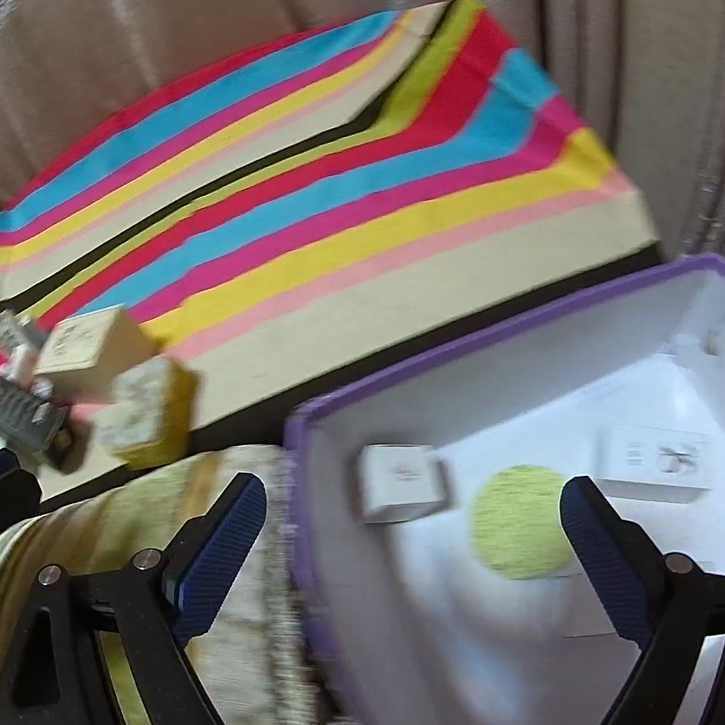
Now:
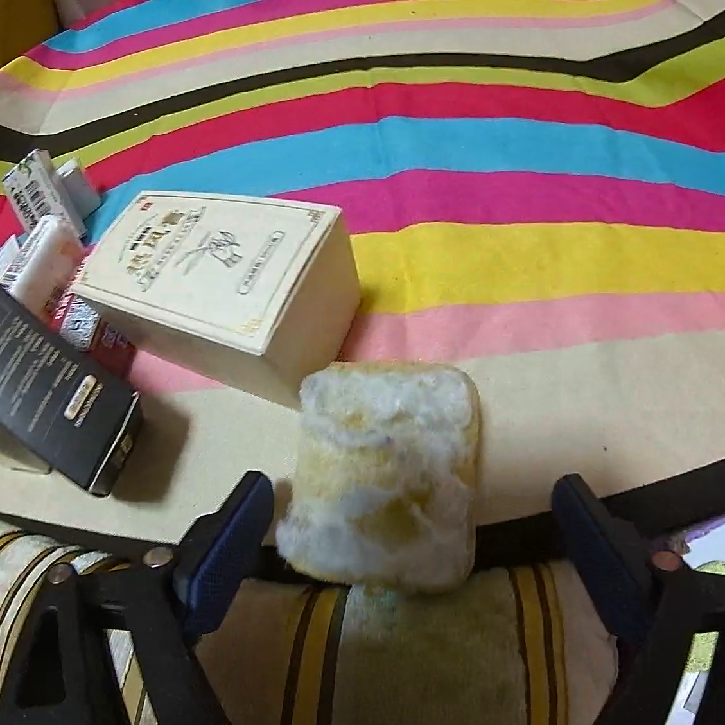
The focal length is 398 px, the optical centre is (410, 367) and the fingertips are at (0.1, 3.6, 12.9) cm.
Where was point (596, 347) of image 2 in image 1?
[266, 326]
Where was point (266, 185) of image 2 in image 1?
[125, 302]
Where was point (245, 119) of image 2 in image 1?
[121, 264]
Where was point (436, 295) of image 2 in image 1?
[190, 331]
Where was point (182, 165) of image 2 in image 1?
[89, 303]
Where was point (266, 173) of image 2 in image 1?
[127, 295]
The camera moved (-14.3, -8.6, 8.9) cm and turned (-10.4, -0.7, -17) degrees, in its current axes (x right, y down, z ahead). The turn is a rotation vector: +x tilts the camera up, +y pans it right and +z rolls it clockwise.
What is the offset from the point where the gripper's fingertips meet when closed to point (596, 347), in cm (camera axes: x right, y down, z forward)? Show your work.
Same point in image 1: (266, 326)
Lens distortion: too large to triangulate
Estimated depth ≈ 14.1 cm
Right of the camera ≈ 7.2 cm
Down from the camera ≈ -0.8 cm
From the fingertips = (right, down, depth) − fingertips = (7.2, -0.8, 14.1) − (0.1, 3.6, 12.9) = (7.1, -4.4, 1.2) cm
Between the fingers? no
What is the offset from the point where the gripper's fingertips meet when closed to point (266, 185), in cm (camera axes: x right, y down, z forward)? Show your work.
Same point in image 1: (125, 302)
Lens distortion: too large to triangulate
Estimated depth ≈ 18.6 cm
Right of the camera ≈ -7.7 cm
Down from the camera ≈ -9.7 cm
From the fingertips = (right, down, depth) − fingertips = (-7.7, -9.7, 18.6) − (0.1, 3.6, 12.9) = (-7.8, -13.3, 5.7) cm
Between the fingers? no
